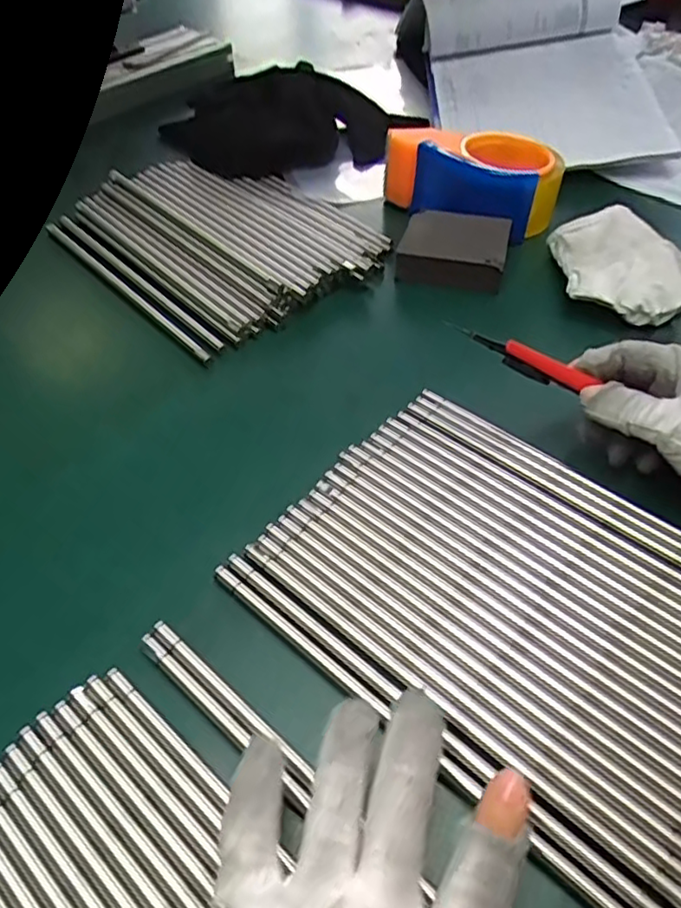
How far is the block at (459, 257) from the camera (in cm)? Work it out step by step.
Opposite edges: (397, 244), (506, 258)
Physical size ≈ 8.7 cm
Apparent size = √((506 - 397)² + (258 - 244)²) = 110 px
Focal length ≈ 630 px
Distance from the camera = focal length · physical size / apparent size = 630 · 8.7 / 110 = 49.8 cm
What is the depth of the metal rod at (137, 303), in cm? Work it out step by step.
Opposite edges: (47, 226), (209, 361)
Physical size ≈ 16.5 cm
Apparent size = √((209 - 47)² + (361 - 226)²) = 211 px
Distance from the camera = focal length · physical size / apparent size = 630 · 16.5 / 211 = 49.3 cm
